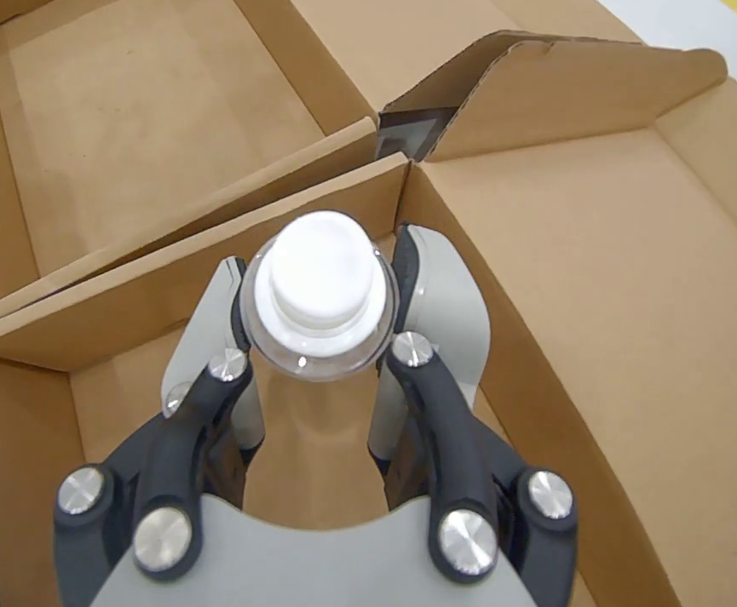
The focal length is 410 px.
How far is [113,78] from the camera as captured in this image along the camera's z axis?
0.891 ft

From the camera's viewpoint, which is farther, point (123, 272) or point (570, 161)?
point (570, 161)

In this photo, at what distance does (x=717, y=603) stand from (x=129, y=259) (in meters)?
0.26

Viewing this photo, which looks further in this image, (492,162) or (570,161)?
(570,161)

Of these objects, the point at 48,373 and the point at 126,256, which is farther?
the point at 48,373

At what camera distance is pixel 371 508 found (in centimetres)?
20.4

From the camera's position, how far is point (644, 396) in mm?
166

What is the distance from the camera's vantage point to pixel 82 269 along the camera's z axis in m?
0.17

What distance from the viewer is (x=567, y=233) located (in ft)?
0.62

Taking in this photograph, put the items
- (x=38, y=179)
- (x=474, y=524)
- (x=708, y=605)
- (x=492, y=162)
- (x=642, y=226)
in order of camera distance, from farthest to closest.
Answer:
(x=38, y=179) → (x=642, y=226) → (x=492, y=162) → (x=708, y=605) → (x=474, y=524)

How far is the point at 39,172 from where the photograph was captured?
250mm

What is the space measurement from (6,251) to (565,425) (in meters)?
0.29

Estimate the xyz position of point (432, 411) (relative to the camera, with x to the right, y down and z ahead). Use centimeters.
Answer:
(1.2, 2.1, 8.1)

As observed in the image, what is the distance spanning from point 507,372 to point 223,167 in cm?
20.6

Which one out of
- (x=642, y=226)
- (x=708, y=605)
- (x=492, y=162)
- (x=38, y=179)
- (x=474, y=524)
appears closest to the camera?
(x=474, y=524)

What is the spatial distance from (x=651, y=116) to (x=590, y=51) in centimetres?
11.3

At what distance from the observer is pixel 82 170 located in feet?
0.82

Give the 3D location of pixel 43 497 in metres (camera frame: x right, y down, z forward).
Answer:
(-0.141, 0.086, 0.169)

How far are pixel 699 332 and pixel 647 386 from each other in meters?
0.05

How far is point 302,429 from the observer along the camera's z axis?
21.3 cm

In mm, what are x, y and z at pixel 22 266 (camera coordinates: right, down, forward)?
(-204, -20, 219)

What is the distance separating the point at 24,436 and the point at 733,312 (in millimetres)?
347

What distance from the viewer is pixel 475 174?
18.6 cm
